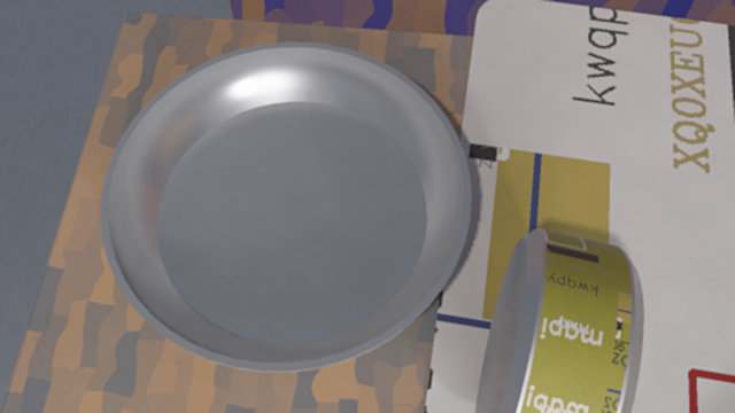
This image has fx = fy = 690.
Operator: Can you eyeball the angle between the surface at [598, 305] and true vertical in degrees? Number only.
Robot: 80
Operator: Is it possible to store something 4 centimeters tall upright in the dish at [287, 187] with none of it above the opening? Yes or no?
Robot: no
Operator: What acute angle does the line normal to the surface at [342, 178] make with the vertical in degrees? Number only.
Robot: 0
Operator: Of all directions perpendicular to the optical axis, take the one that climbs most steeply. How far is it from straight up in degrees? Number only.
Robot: 64
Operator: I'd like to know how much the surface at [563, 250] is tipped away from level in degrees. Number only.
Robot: 35
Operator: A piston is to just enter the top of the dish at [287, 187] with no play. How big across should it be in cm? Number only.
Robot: 14
